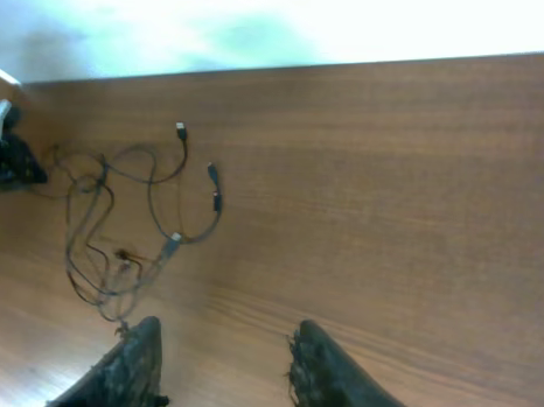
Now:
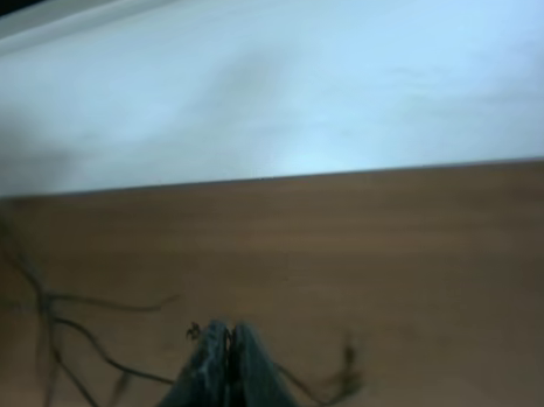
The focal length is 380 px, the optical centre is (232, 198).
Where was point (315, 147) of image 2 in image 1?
[362, 31]
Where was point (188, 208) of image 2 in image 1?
[215, 100]
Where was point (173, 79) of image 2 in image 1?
out of view
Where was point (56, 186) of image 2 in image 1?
[82, 72]
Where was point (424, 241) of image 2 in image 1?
[475, 149]
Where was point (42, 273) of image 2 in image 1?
[70, 161]
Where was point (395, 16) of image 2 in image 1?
out of view
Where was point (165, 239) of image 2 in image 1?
[189, 132]
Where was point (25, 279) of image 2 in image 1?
[54, 166]
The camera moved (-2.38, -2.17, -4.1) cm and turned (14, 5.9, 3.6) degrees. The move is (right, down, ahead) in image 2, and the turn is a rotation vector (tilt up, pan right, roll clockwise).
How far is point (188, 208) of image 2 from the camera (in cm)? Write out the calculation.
In image 1: (215, 100)
Lens distortion: small
With the camera's turn undone = (215, 100) rotated by (-14, -5.9, -3.6) degrees = (173, 197)
Disparity in x = 173 - 188 = -15 px
Pixels from centre = 173 - 232 = -59 px
Depth = (focal length * move right - pixels from centre * move ahead) / disparity = (380 * (-2.38) - (-59) * (-4.1)) / (-15) = (-904.4 - 241.9) / (-15) = -1146.3 / (-15) = 76.4 cm
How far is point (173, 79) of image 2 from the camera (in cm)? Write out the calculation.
In image 1: out of view, so can't triangulate
Depth: about 54.5 cm
